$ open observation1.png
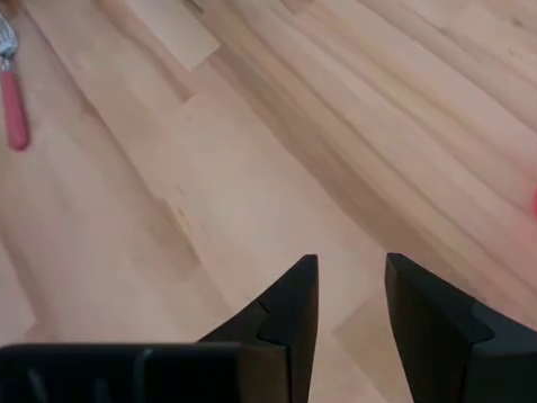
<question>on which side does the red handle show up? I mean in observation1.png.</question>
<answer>Left</answer>
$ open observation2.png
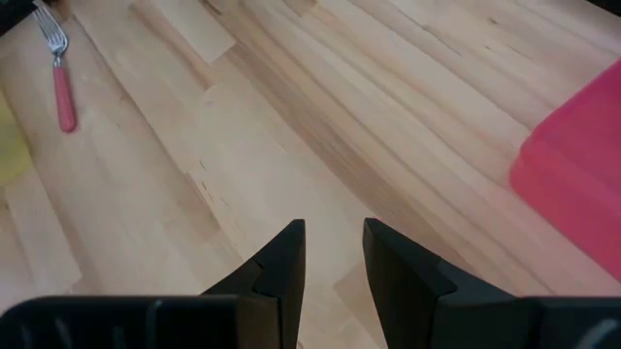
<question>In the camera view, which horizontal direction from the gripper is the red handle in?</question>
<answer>Left</answer>
